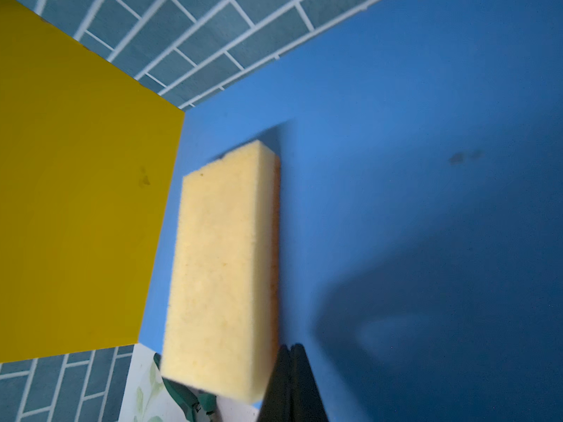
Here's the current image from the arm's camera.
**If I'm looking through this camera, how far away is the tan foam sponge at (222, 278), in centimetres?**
I'd say 12.0 centimetres.

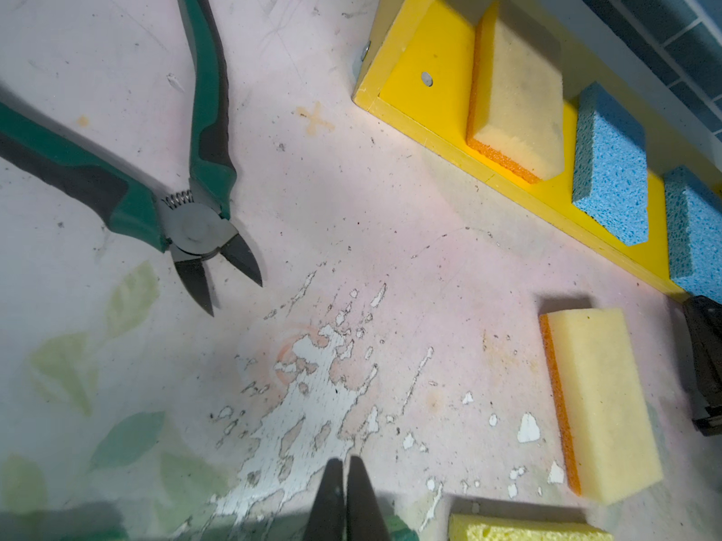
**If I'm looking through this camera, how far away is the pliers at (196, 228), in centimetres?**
I'd say 12.9 centimetres.

